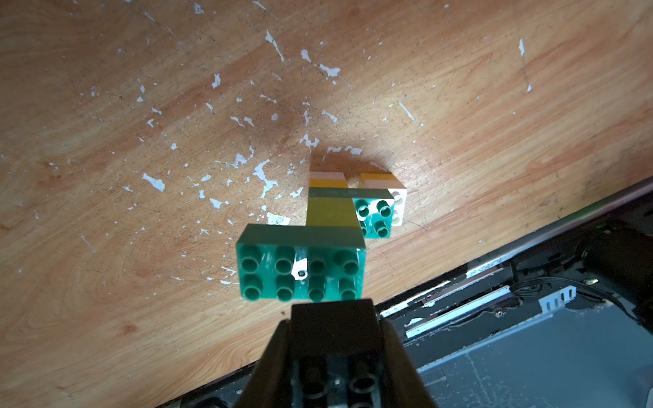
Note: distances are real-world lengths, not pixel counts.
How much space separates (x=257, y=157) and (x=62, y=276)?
9.01 inches

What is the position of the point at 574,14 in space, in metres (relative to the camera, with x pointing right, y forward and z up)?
(0.201, 0.185, 0.144)

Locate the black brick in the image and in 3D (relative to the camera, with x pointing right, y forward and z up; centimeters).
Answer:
[335, 330], at (0.3, 8.4, -4.1)

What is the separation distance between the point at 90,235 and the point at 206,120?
157mm

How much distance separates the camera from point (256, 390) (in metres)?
0.065

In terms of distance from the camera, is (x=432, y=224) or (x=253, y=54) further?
(x=432, y=224)

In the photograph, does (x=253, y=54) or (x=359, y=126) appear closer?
(x=253, y=54)

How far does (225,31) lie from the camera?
178mm

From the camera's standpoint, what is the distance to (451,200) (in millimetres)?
243

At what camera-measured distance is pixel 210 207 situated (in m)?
0.230

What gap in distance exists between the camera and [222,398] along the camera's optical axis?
34.0 centimetres

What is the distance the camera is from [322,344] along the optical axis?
3.18 inches

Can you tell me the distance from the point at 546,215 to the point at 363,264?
262mm

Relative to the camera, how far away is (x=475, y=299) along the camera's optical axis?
0.989ft

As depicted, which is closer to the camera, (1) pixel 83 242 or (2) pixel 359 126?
(2) pixel 359 126

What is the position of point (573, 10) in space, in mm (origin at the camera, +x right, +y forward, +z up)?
(200, 184, 146)

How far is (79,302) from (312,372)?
316mm

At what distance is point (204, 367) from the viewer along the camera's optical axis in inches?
12.25
